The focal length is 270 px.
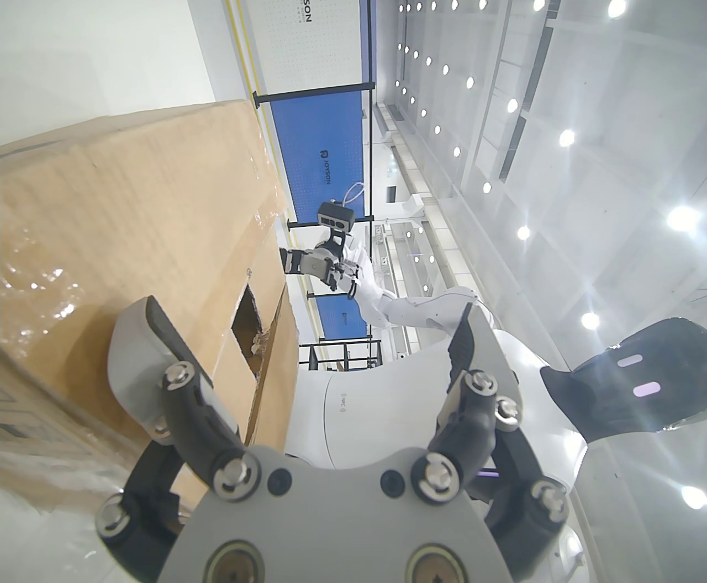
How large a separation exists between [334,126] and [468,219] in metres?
3.925

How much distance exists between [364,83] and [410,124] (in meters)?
5.021

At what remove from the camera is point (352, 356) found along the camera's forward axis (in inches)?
135.09

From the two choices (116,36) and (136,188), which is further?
(116,36)

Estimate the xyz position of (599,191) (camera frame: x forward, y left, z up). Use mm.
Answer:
(3253, -3444, 1378)

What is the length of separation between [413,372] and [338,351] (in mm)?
2989

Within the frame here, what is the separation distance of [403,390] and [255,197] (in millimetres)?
431

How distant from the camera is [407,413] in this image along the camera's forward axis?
480mm

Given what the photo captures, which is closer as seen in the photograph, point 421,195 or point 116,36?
point 116,36

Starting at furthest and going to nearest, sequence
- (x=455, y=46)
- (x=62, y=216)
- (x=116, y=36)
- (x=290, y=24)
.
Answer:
(x=455, y=46), (x=290, y=24), (x=116, y=36), (x=62, y=216)

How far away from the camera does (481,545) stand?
4.6cm

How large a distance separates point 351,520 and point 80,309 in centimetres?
10.2

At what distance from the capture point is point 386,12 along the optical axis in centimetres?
509.7

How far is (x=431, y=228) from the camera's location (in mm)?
6059

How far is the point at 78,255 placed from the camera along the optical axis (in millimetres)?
84

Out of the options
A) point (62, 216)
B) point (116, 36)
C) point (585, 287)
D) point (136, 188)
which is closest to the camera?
point (62, 216)

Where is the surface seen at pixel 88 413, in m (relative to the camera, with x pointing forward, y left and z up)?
(0.087, 0.088, -0.041)

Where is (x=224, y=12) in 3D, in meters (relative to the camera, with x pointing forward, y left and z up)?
(1.840, 0.866, 2.165)

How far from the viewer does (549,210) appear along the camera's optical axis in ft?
12.838

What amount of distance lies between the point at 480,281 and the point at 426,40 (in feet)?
17.527

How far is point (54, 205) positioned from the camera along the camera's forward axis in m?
0.078

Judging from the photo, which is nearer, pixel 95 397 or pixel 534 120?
pixel 95 397

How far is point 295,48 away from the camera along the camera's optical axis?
212.9 centimetres
